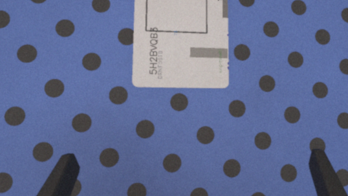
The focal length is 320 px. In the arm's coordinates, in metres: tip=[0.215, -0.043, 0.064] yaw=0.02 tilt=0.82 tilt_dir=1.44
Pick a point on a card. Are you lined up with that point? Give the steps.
Card: pixel (180, 16)
Where the gripper would land if lowered straight down: (185, 150)
Gap right in the picture: about -0.002 m
Gap up in the picture: about 0.076 m
Picture right, in the arm's axes = (cos(yaw), sin(yaw)) = (cos(0.02), sin(0.02)) = (1.000, 0.020)
Picture up, in the arm's axes = (-sin(yaw), cos(yaw)) = (-0.020, 1.000)
Move = gap right * picture right + gap up * picture up = -0.002 * (1.000, 0.020) + 0.076 * (-0.020, 1.000) = (-0.004, 0.076) m
New position = tip + move = (0.215, -0.043) + (-0.004, 0.076) = (0.211, 0.033) m
Length of the move = sqrt((-0.004)^2 + 0.076^2) = 0.076 m
Lined up (within 0.02 m)? 0.076 >= 0.02, so no
